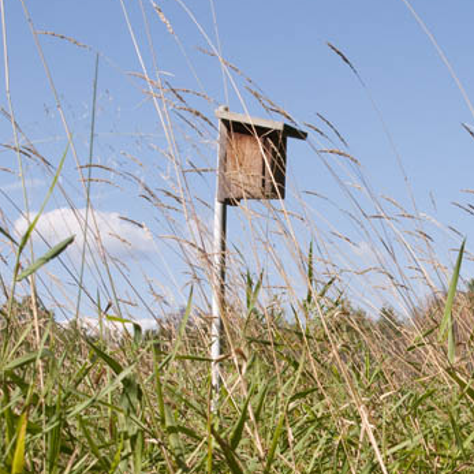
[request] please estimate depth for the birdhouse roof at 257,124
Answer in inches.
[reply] Close to 170 inches.
